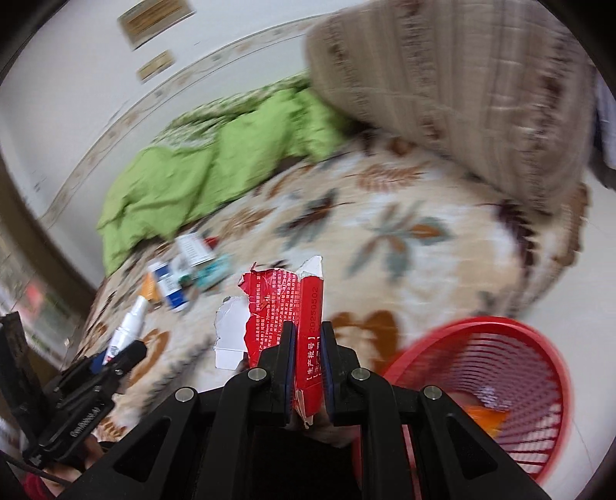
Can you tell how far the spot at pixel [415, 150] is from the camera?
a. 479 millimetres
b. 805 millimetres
a
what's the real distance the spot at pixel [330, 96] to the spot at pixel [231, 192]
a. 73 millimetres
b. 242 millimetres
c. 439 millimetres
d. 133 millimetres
c
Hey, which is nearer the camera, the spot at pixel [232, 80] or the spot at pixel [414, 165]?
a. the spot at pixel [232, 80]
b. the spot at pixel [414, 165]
b
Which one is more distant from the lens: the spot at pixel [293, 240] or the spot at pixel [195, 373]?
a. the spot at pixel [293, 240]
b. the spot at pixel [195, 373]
a
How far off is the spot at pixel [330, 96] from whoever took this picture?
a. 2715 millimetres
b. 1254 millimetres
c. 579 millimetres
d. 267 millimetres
c
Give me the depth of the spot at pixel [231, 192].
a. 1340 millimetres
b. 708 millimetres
b
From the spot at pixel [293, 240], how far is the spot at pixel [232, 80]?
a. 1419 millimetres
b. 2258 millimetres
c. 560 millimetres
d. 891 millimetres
d
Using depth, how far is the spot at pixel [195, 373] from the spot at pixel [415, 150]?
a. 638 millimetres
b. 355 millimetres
a
